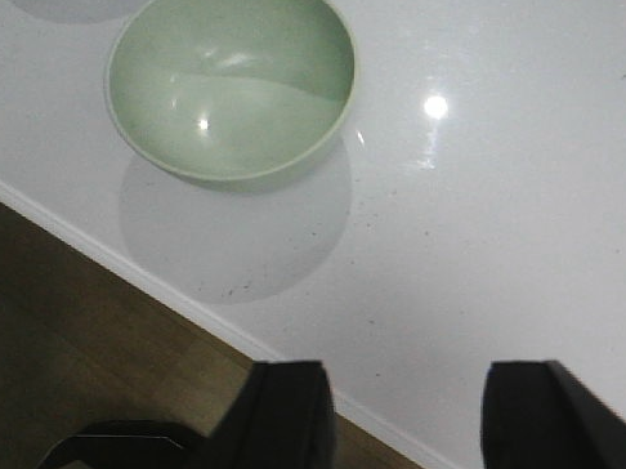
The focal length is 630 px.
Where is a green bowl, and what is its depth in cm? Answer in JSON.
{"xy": [232, 72], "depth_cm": 39.2}
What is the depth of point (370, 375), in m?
0.340
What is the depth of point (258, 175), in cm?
31.3
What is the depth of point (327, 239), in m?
0.366
